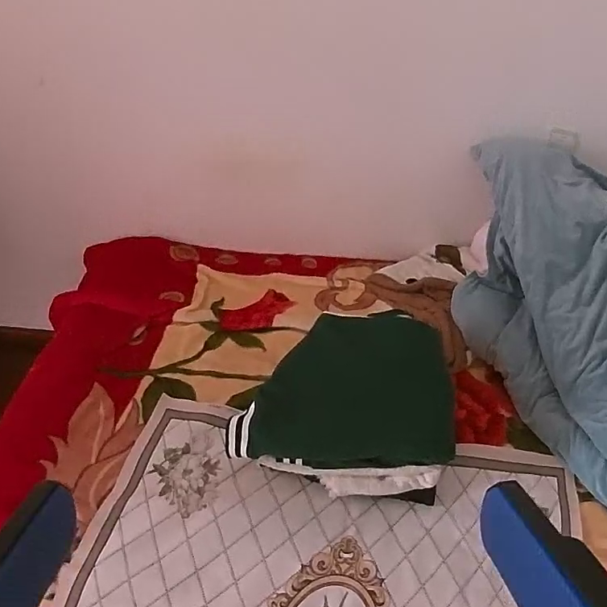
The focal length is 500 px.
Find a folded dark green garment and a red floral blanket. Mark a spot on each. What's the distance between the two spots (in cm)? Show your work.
Folded dark green garment: at (363, 392), depth ≈ 89.6 cm
Red floral blanket: at (14, 454), depth ≈ 95.8 cm
Offset across the image ≈ 74.1 cm
Depth offset = 95.8 - 89.6 = 6.2 cm
Straight-line distance = √(offset across the image² + depth offset²) = √(74.1² + 6.2²) = 74.4 cm
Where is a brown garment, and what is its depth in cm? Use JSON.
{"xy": [420, 301], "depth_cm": 136.4}
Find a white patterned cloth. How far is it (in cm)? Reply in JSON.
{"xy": [272, 604], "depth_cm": 77.4}
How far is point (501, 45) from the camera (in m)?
1.037
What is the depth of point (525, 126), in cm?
117.4
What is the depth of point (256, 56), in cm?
115.4
